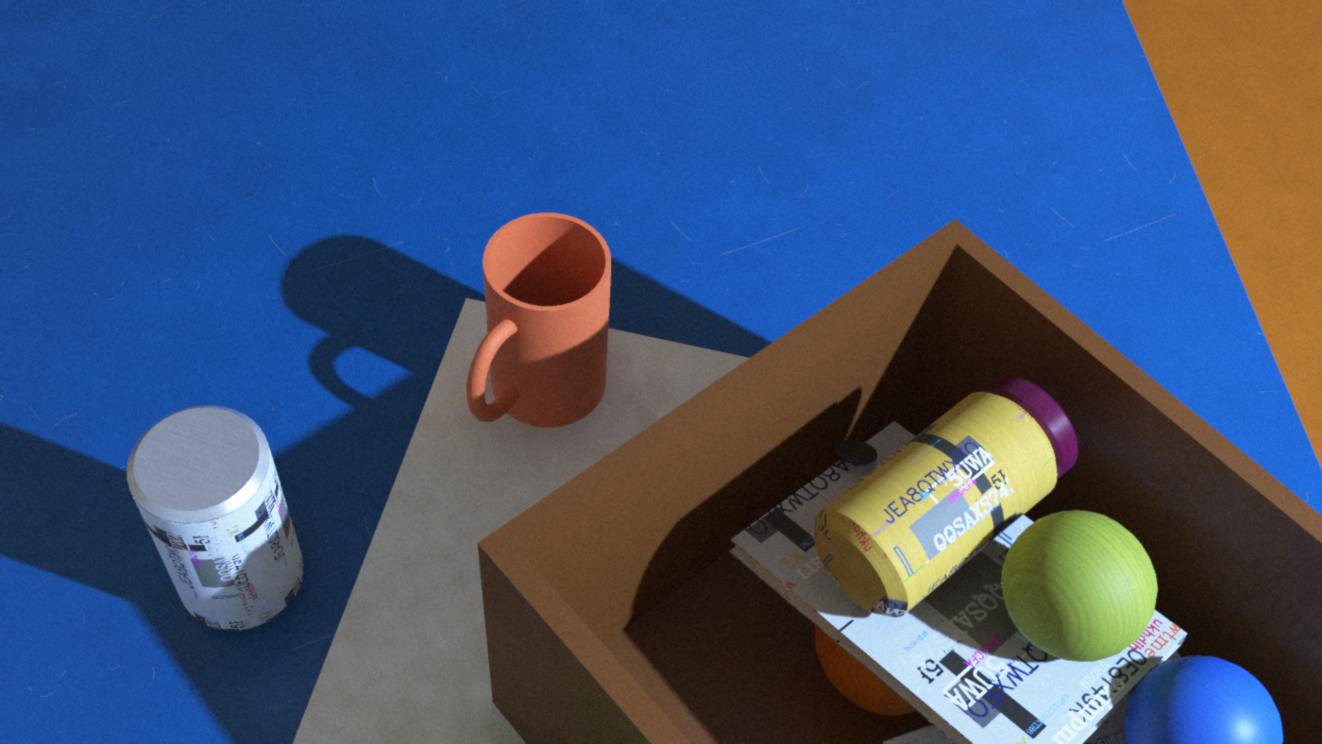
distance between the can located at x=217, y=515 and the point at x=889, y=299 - 33.8 cm
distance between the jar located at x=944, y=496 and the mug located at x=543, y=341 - 24.2 cm
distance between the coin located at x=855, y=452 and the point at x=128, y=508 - 40.3 cm
